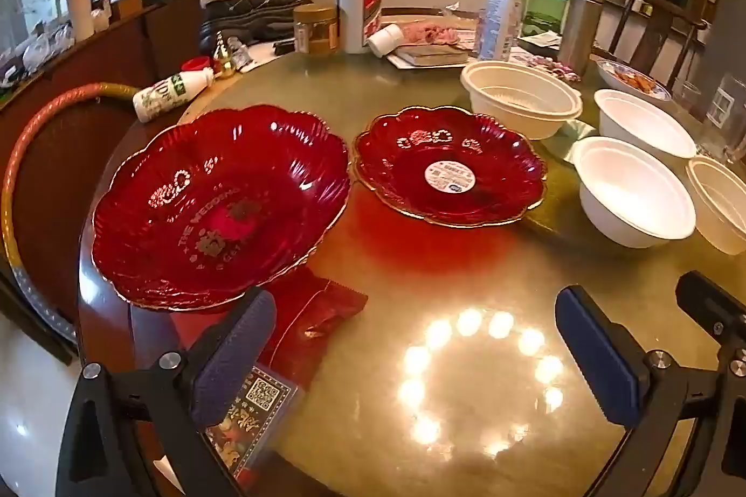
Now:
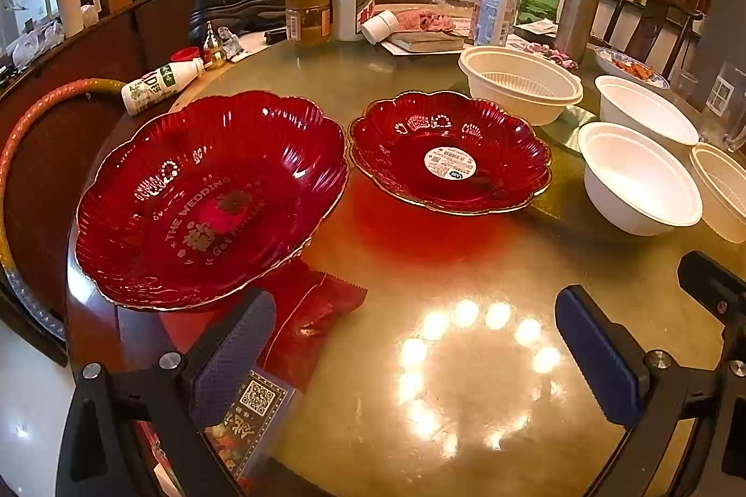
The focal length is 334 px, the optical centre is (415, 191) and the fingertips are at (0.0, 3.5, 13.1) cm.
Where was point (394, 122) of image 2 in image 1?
[397, 137]
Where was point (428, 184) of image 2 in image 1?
[428, 197]
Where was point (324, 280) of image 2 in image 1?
[327, 287]
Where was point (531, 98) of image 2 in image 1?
[530, 113]
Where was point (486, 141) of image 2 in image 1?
[485, 155]
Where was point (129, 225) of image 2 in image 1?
[143, 231]
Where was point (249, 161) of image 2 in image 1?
[258, 173]
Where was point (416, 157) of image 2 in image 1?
[417, 171]
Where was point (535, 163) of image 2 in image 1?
[531, 177]
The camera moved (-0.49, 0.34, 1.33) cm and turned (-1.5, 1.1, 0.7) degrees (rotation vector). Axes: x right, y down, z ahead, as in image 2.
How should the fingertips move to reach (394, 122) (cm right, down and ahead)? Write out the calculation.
Same point in image 1: (397, 137)
Lens distortion: small
Without the rotation = (397, 137) rotated by (1.5, -1.1, -0.7) degrees = (390, 128)
Parallax in y = 128 - 122 = 6 px, too small to triangulate
Estimated depth: about 28.9 cm
Right of the camera: about -1.9 cm
Down from the camera: about -6.1 cm
Offset = (right, down, depth) - fingertips = (-1.9, -6.1, 28.9) - (0.0, 3.5, 13.1) = (-1.9, -9.6, 15.8) cm
If I closed now, would that point be between the fingertips? no
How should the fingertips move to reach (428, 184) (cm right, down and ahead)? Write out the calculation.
Same point in image 1: (428, 197)
Lens distortion: small
Without the rotation = (428, 197) rotated by (1.5, -1.1, -0.7) degrees = (422, 188)
Parallax in x = 422 - 428 = -6 px, too small to triangulate
Estimated depth: about 25.5 cm
Right of the camera = (x - centre x) * depth / focal length = (428 - 415) * 25.5 / 334 = 1.0 cm
Down from the camera = (y - centre y) * depth / focal length = (184 - 191) * 25.5 / 334 = -0.5 cm
Offset = (right, down, depth) - fingertips = (1.0, -0.5, 25.5) - (0.0, 3.5, 13.1) = (1.0, -4.0, 12.4) cm
If I closed now, would that point be between the fingertips? no
